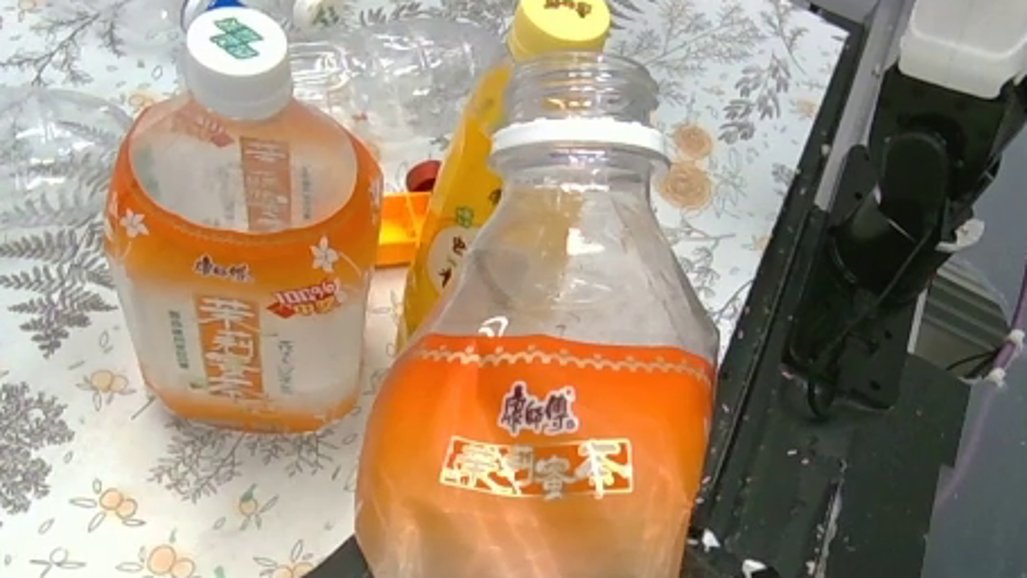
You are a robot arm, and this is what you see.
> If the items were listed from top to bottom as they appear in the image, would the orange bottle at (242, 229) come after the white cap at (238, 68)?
yes
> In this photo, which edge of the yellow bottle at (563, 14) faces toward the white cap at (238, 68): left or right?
left
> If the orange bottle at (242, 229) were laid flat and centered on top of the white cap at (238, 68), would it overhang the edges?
yes
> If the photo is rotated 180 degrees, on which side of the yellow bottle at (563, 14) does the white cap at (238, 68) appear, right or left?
right
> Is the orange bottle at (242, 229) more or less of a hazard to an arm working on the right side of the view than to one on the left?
less
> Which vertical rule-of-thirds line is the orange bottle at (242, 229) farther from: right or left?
right
